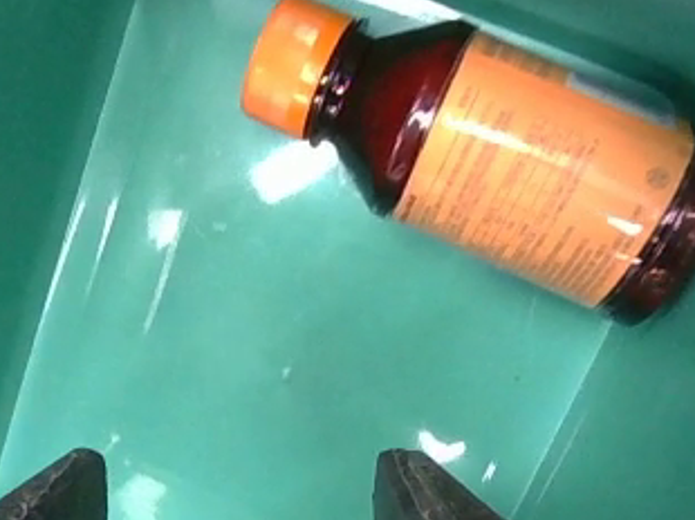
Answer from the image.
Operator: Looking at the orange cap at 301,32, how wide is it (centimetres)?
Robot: 1.5 cm
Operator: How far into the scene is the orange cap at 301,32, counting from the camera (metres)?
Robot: 0.181 m
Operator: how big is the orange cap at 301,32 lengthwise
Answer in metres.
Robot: 0.027 m
